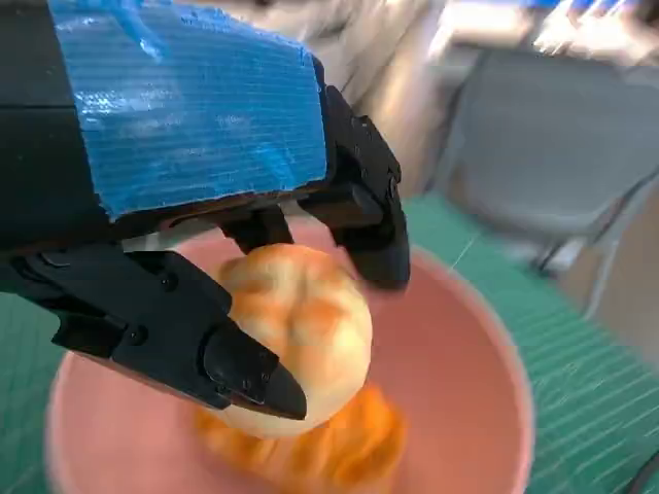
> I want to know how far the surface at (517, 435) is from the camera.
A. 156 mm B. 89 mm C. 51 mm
A
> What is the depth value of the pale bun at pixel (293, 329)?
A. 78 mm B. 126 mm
B
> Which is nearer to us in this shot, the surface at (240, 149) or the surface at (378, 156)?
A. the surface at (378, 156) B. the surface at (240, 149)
B
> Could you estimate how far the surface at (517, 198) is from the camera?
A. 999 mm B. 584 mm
A
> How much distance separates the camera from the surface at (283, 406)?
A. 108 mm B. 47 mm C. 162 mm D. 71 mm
A
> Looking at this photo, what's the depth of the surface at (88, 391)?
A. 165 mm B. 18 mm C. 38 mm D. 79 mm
A
